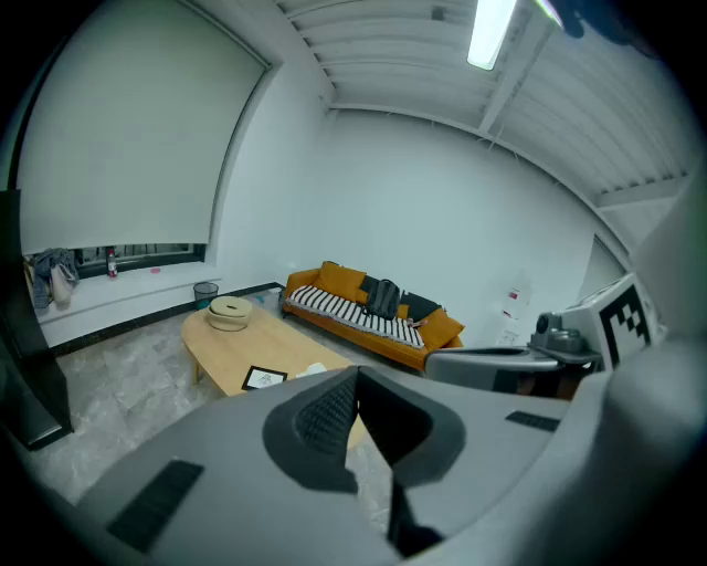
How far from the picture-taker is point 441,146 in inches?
57.43

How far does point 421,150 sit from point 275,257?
87.94 inches

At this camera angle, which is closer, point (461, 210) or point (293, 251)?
point (461, 210)

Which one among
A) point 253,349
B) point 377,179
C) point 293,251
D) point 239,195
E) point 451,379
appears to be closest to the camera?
point 451,379

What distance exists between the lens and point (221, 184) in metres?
1.169

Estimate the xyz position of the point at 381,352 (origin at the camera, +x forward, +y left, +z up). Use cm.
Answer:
(137.1, -24.0, -58.9)

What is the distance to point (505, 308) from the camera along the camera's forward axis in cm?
152.8

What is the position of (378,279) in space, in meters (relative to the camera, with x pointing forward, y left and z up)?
(1.918, -0.284, 0.058)

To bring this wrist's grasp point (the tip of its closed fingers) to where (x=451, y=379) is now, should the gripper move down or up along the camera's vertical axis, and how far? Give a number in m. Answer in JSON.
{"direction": "down", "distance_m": 0.018}

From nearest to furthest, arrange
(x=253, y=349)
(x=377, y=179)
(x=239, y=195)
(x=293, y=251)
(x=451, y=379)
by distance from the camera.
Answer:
(x=451, y=379)
(x=253, y=349)
(x=239, y=195)
(x=377, y=179)
(x=293, y=251)

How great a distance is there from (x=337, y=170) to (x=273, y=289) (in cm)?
180.5

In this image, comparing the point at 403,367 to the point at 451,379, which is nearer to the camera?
the point at 451,379

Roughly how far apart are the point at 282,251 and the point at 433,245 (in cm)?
191.8

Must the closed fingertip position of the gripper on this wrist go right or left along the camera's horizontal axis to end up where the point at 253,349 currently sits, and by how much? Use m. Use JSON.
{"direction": "left", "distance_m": 0.455}

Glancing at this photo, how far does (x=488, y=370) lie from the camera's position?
0.289 feet

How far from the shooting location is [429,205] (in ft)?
5.358

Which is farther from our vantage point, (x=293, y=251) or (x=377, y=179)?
(x=293, y=251)

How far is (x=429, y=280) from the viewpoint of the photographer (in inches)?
69.40

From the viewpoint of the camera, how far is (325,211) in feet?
6.495

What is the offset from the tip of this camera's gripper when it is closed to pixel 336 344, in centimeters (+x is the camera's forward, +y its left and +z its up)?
(147.2, 18.1, -54.2)

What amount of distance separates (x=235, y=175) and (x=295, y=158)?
0.808 m

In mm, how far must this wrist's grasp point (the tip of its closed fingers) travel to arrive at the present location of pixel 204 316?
984

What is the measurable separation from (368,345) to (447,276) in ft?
3.746

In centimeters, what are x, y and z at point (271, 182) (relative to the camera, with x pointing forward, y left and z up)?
(154.6, 90.2, 110.5)

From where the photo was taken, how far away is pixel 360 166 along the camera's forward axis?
176.6cm

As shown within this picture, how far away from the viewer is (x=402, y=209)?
5.650 feet

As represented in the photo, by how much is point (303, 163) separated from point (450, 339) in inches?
100.20
